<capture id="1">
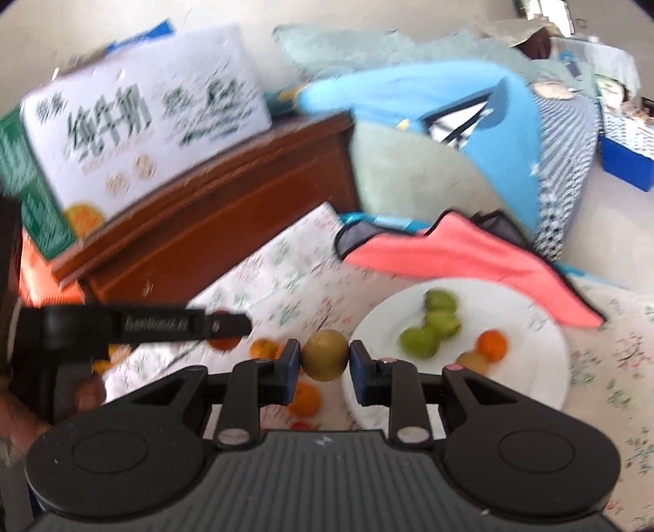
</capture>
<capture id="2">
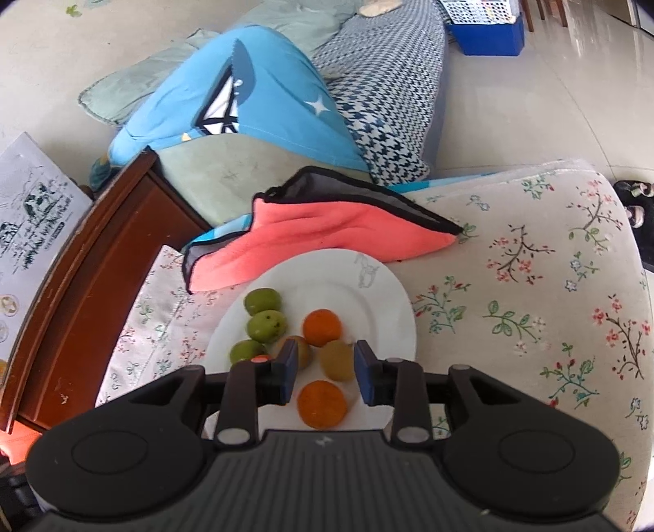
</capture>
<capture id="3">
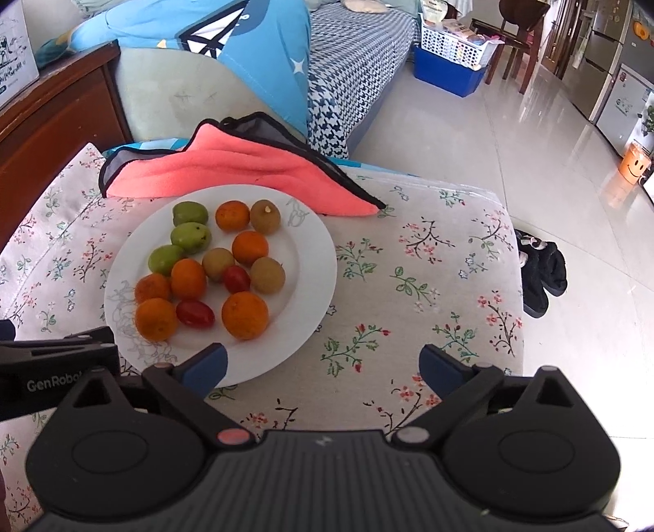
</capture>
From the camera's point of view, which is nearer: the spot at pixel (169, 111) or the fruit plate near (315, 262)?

the fruit plate near (315, 262)

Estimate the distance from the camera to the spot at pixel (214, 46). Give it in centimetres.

I'd say 26.7 cm.

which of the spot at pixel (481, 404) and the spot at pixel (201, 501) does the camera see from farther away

My answer is the spot at pixel (481, 404).

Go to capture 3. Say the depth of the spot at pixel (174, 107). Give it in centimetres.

About 35.7 cm.

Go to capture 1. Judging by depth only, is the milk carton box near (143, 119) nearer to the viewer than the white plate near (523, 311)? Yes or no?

No

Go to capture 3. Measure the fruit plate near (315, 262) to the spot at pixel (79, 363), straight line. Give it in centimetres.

approx 18.7 cm

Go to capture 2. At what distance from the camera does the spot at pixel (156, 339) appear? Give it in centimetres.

About 38.0 cm from the camera.

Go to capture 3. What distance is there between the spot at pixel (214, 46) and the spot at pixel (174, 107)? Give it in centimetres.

Around 12.8 cm.

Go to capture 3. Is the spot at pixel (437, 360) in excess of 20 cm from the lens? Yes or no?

No

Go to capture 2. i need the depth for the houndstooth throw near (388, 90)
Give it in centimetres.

Somewhere near 47.6 cm.

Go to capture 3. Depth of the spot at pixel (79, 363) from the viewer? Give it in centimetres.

About 8.5 cm from the camera.

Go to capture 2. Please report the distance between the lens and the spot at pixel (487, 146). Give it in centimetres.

Looks like 75.7 cm.

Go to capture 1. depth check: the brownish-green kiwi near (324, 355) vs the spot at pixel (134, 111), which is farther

Farther: the spot at pixel (134, 111)

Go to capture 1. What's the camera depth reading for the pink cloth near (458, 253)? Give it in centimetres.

Depth: 32.6 cm.

